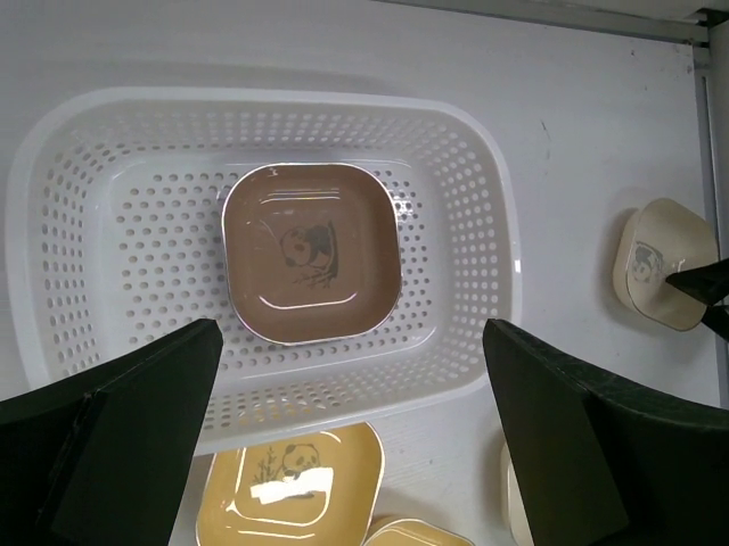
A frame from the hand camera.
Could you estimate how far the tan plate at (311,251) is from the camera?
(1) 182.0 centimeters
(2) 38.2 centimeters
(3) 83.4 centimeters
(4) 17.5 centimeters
2

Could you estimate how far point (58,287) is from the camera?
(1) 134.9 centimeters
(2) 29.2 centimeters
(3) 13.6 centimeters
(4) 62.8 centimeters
2

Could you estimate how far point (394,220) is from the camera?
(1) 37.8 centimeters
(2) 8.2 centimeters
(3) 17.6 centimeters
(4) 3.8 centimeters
1

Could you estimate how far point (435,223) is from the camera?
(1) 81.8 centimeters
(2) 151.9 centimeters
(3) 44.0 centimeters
3

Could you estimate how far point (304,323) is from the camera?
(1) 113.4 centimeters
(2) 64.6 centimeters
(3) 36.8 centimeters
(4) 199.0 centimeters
3

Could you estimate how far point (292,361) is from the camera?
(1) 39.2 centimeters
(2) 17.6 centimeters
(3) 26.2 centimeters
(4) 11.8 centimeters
1

